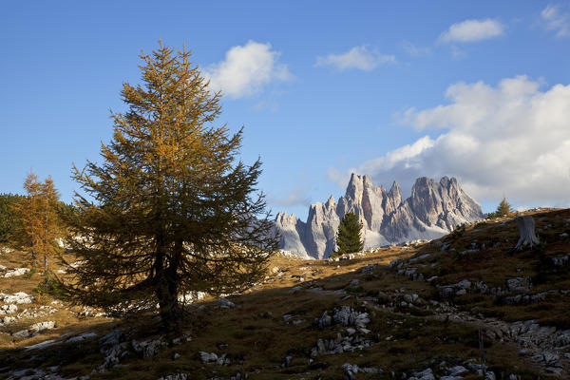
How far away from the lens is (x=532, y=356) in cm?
919

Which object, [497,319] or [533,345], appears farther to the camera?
[497,319]

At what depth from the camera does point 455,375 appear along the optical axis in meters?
8.42

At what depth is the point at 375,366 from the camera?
33.6 ft

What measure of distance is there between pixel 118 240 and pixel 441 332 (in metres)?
14.4

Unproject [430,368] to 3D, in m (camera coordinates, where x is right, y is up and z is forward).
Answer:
(4.12, -5.03, 9.14)

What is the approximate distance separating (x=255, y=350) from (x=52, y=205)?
39.4ft

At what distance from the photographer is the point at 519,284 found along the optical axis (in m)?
16.3

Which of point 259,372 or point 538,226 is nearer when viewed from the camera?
point 259,372

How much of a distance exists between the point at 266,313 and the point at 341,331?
7.36 meters

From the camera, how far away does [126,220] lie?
1481 centimetres

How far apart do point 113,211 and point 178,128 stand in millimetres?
5230

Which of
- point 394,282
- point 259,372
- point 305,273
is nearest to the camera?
point 259,372

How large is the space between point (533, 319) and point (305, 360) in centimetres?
845

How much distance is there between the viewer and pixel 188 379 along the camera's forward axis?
37.3 ft

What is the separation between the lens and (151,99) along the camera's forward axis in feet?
57.2

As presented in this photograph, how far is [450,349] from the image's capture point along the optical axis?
1057 cm

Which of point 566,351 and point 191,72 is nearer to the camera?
point 566,351

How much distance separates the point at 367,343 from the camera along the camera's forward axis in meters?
13.0

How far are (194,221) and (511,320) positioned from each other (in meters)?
13.6

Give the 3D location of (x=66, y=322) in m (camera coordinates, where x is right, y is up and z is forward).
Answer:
(-18.43, -11.15, 27.22)

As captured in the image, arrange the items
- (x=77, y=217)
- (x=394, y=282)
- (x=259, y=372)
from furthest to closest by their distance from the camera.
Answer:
(x=394, y=282) → (x=77, y=217) → (x=259, y=372)

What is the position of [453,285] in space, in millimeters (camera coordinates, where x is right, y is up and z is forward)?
(9898, -5604, 18984)
